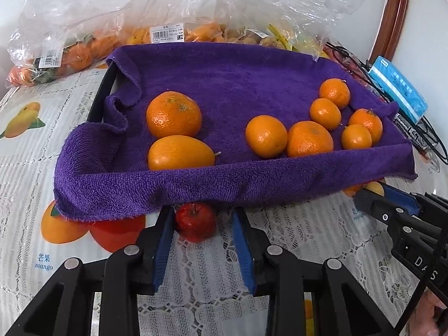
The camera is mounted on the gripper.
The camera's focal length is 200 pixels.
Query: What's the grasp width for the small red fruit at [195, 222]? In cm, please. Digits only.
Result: 2.3
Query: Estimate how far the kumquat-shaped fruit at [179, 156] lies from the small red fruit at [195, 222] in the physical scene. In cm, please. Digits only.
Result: 3.8
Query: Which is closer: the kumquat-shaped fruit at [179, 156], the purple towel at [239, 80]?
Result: kumquat-shaped fruit
